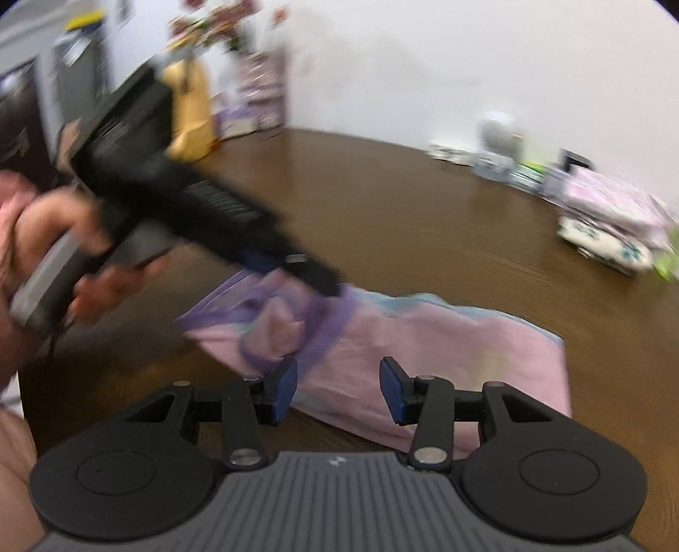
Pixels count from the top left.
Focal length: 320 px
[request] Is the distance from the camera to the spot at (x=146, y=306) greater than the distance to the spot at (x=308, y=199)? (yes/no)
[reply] no
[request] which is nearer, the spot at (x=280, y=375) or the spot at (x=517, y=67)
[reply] spot at (x=280, y=375)
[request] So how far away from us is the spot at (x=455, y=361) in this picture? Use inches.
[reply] 7.3
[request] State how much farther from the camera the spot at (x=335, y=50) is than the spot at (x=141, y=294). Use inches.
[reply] 14.6
